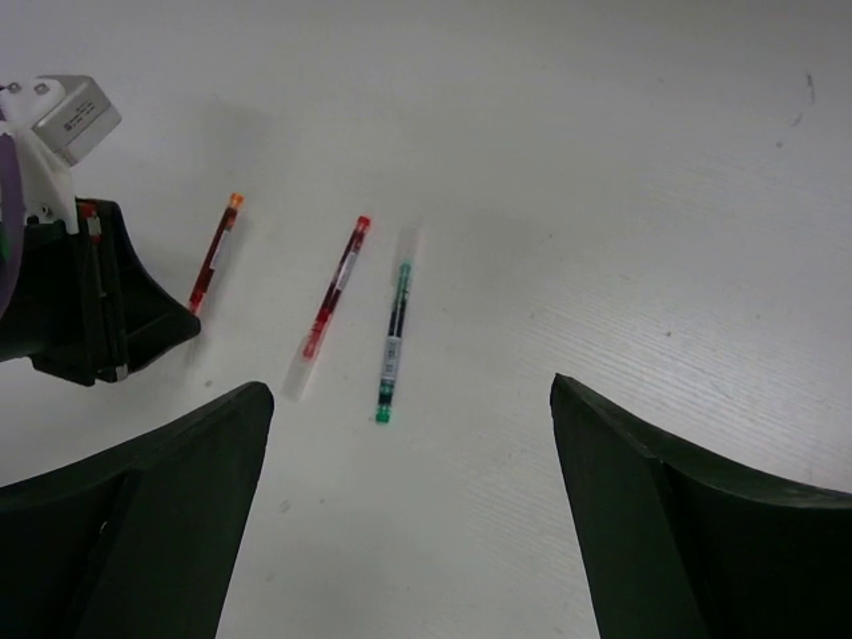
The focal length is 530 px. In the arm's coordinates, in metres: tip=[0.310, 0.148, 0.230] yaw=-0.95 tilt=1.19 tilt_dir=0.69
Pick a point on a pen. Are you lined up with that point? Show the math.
Pen: at (309, 349)
Spot straight below the gripper: (479, 446)
Offset right in the picture ≈ -0.116 m
Offset up in the picture ≈ 0.070 m
Picture right, in the arm's axes = (cos(yaw), sin(yaw)) = (cos(-0.95), sin(-0.95)) = (0.582, -0.813)
Picture up, in the arm's axes = (-sin(yaw), cos(yaw)) = (0.813, 0.582)
Move = offset right × picture right + offset up × picture up = -0.116 × (0.582, -0.813) + 0.070 × (0.813, 0.582) = (-0.011, 0.135) m
Target = tip + move = (0.310, 0.148) + (-0.011, 0.135) = (0.299, 0.283) m
Distance to move = √((-0.011)² + 0.135²) = 0.135 m
Lined up (within 0.02 m)? 0.135 ≥ 0.02, so no
